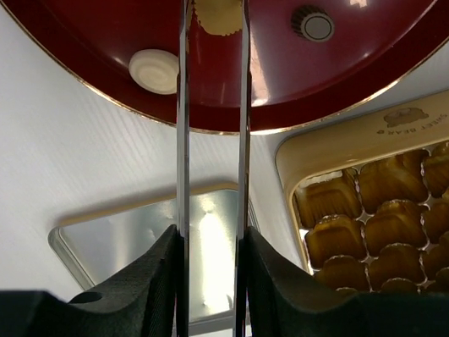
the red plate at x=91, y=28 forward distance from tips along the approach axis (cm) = 13
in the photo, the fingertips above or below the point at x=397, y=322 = above
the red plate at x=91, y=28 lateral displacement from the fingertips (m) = 0.08 left
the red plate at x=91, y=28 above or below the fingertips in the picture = above
